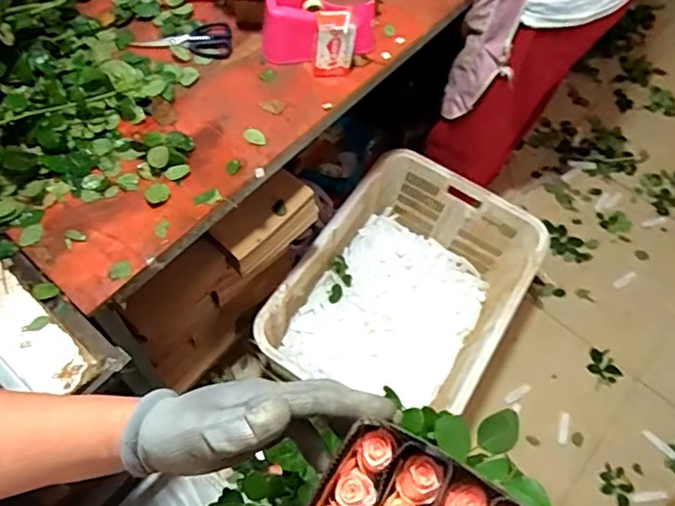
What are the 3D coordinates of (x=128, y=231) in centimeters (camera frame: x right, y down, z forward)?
(-30.1, -3.0, 77.1)

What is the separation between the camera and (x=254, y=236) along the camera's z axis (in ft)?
3.279

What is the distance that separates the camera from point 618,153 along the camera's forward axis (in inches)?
77.52

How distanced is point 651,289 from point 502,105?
0.838 m

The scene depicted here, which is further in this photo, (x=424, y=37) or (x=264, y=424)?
(x=424, y=37)

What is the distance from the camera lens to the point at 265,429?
31.7 centimetres

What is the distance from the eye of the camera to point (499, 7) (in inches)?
43.32

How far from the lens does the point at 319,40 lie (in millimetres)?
907

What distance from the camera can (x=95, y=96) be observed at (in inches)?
31.79

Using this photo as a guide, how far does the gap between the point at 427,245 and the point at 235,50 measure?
33.37 inches

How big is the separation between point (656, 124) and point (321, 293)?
1.462m

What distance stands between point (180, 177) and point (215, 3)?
387mm

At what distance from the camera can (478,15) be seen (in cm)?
114.4

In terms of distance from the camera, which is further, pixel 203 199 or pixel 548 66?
pixel 548 66

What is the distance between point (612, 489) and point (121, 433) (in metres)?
1.488

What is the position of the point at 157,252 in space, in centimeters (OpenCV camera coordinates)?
(-25.9, -0.1, 77.3)

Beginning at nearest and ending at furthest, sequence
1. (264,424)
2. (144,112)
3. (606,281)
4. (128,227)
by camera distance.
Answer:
1. (264,424)
2. (128,227)
3. (144,112)
4. (606,281)

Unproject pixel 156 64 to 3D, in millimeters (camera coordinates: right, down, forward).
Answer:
(-302, -314, 893)

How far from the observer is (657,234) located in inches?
73.14

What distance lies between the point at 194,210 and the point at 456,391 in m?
0.722

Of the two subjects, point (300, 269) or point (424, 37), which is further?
point (300, 269)

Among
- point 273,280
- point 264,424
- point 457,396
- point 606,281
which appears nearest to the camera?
point 264,424

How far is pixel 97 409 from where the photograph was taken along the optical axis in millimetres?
366
